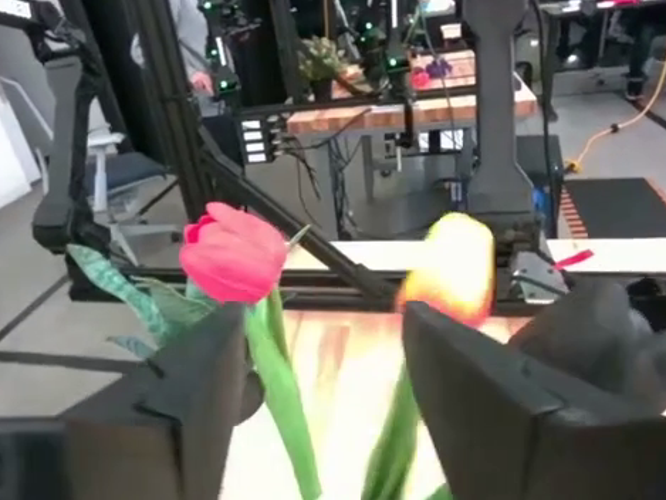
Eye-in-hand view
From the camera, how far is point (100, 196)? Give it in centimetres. About 221.0 centimetres.
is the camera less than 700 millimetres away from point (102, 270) Yep.
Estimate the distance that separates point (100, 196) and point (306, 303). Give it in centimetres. About 196.4 centimetres.
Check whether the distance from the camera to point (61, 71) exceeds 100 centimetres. Nope.
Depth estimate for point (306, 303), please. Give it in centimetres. About 63.8 centimetres.
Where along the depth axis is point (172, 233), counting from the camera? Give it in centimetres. About 265.4 centimetres.
